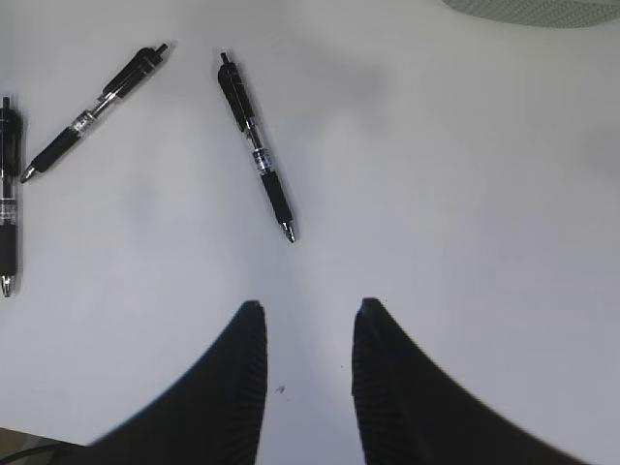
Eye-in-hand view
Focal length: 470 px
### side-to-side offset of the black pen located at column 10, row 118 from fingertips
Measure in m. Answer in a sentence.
The horizontal offset in the image from the tool tip to the black pen located at column 10, row 118 is 0.213m left.

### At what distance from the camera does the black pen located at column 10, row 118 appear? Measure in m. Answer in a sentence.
The camera is separated from the black pen located at column 10, row 118 by 0.352m.

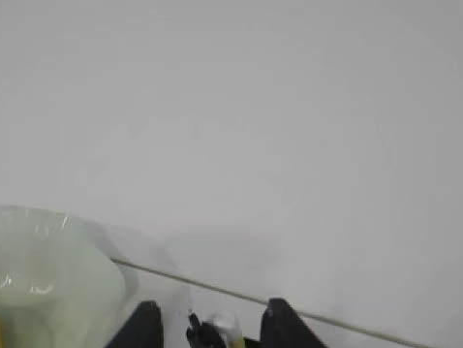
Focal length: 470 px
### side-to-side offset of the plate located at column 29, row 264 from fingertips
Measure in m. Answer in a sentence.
The horizontal offset in the image from the tool tip to the plate is 0.139m left.

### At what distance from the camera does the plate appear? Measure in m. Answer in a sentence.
The camera is separated from the plate by 0.382m.

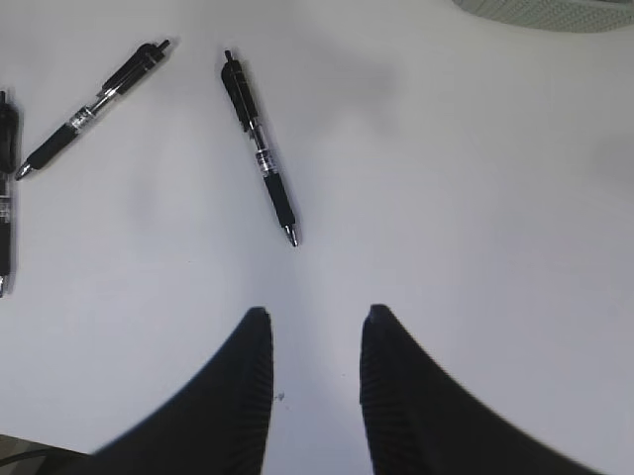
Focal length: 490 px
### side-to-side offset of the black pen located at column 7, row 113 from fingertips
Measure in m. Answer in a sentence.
The horizontal offset in the image from the tool tip to the black pen located at column 7, row 113 is 0.213m left.

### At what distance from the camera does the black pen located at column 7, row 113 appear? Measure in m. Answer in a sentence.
The camera is separated from the black pen located at column 7, row 113 by 0.349m.

